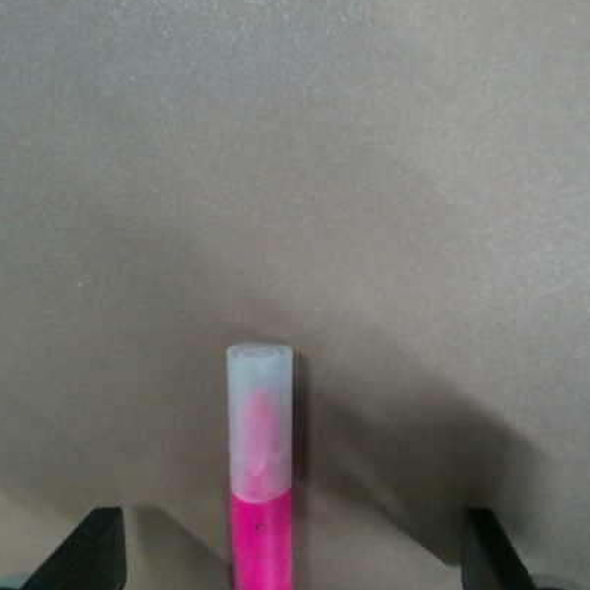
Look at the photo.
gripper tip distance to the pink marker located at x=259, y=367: 6.1 centimeters
